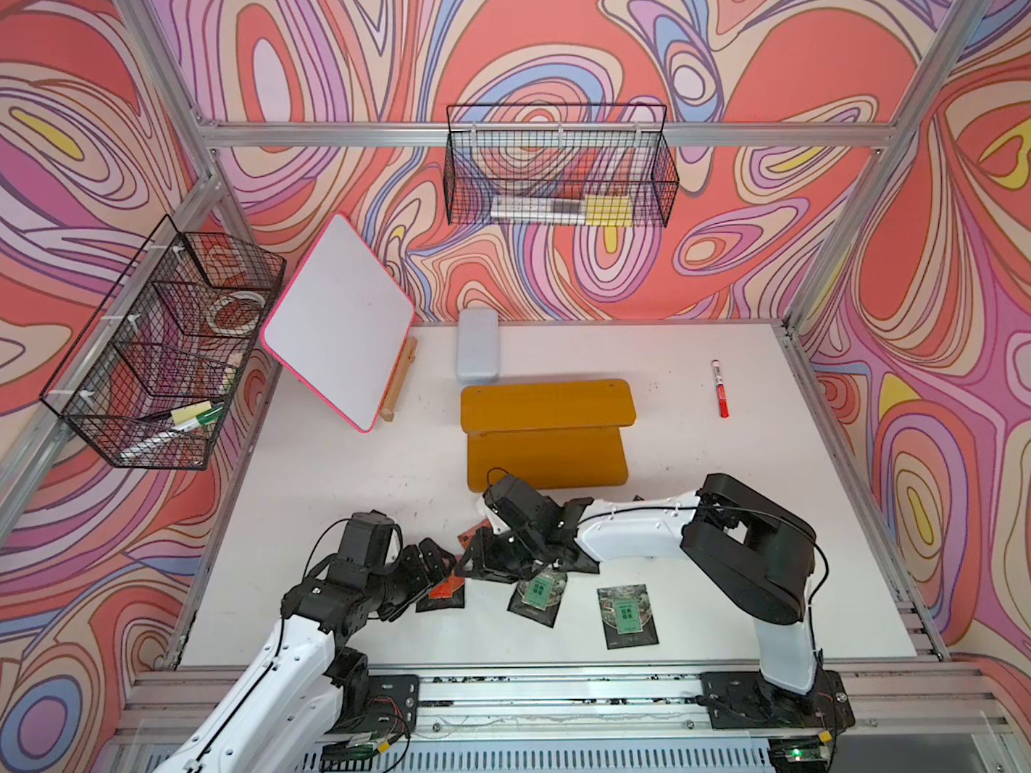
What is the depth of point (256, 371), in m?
1.135
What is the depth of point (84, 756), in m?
0.683
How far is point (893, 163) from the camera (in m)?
0.935
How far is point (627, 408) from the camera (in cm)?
90.5
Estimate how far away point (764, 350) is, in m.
1.190
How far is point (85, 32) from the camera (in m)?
0.696
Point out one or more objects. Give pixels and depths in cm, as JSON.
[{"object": "green tea bag small", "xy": [538, 599], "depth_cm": 83.6}, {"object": "wooden whiteboard stand", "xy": [408, 357], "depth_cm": 109.3}, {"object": "green tea bag large", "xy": [627, 618], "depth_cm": 82.1}, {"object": "white plastic box", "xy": [477, 327], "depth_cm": 119.5}, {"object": "yellow wooden two-tier shelf", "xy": [554, 435], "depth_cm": 102.7}]
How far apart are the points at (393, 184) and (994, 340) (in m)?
0.987
